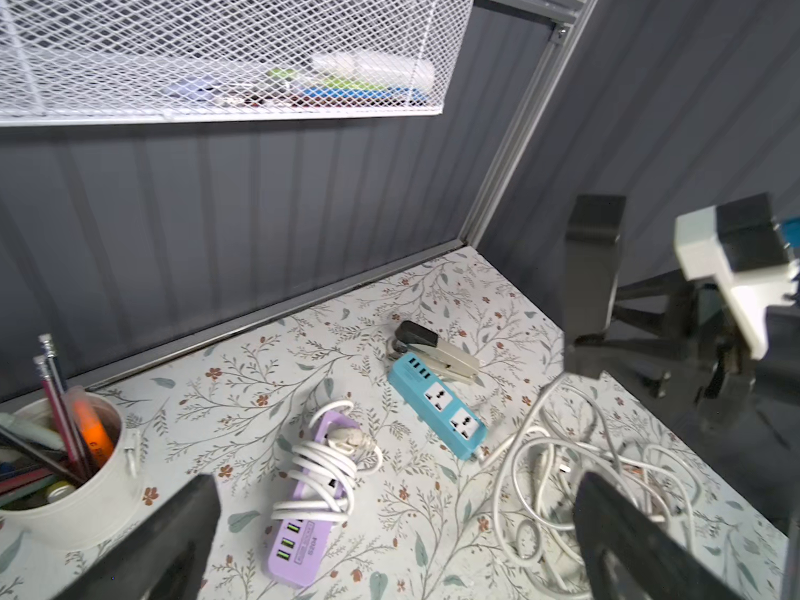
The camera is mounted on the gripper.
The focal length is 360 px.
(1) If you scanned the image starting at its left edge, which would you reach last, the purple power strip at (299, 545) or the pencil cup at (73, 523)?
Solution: The purple power strip.
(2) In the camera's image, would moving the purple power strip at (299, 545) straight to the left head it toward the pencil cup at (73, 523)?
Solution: Yes.
